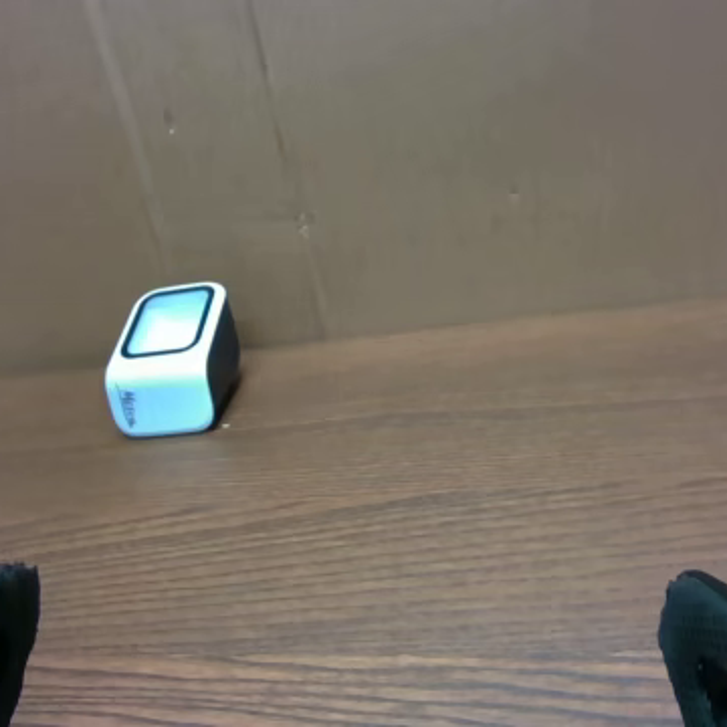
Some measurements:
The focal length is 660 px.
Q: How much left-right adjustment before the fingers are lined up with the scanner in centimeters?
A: left: 14.3 cm
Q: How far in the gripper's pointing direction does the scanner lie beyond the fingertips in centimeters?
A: 39.8 cm
